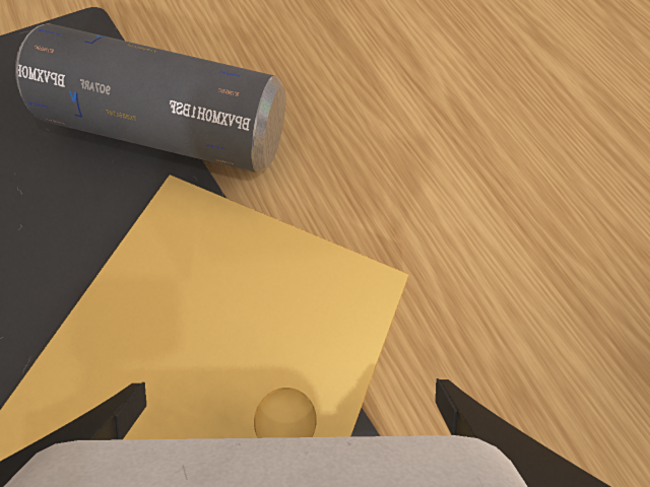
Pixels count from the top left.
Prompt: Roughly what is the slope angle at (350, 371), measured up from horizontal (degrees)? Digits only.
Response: 0

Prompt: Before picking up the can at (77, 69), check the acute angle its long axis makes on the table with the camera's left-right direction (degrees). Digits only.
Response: 13

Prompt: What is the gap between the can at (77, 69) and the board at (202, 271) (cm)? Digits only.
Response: 1.3

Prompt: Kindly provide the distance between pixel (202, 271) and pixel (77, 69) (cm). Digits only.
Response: 11.9

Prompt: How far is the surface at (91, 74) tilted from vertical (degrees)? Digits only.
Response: 62

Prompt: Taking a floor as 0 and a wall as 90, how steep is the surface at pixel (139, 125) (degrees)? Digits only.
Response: 72

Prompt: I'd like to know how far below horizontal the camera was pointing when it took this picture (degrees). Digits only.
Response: 65

